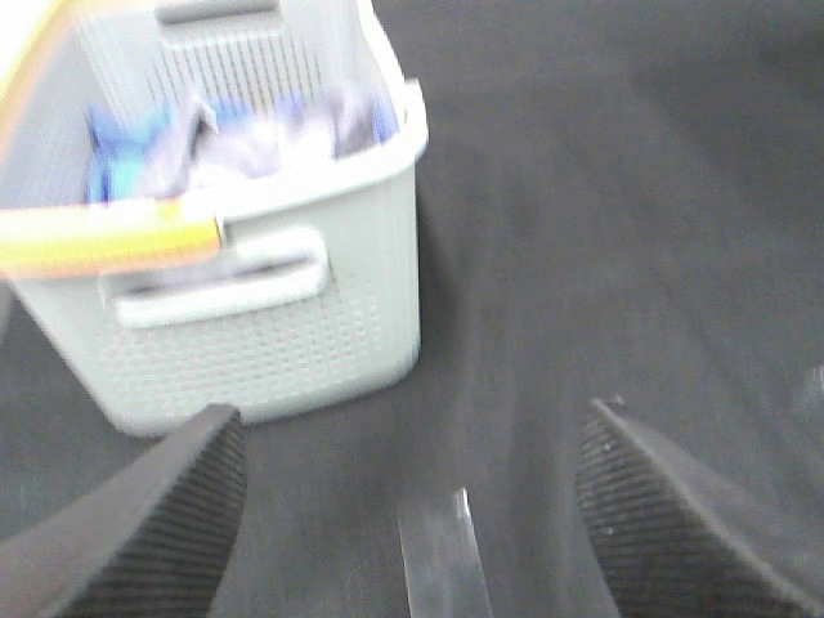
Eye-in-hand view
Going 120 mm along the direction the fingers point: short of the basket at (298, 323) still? yes
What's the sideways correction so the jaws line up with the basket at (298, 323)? left by 64 mm
